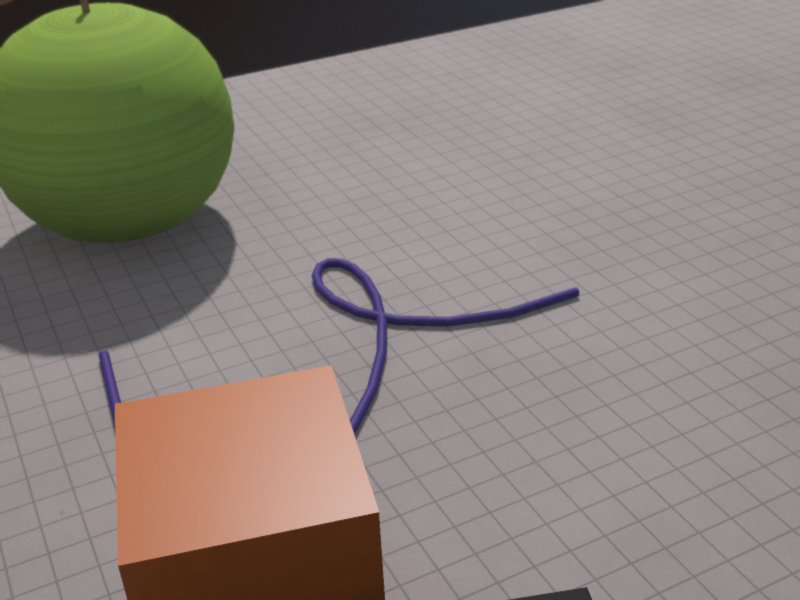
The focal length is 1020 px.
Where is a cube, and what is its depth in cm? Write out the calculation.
Location: (246, 494)
Edges: (117, 492), (369, 482)
Size in the image = √((369 - 117)² + (492 - 482)²) = 252 px
Physical size ≈ 4.6 cm
Depth = focal length × physical size / size in the image = 1020 × 4.6 / 252 = 18.6 cm
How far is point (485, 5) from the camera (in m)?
3.051
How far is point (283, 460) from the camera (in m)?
0.191
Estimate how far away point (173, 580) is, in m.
0.175
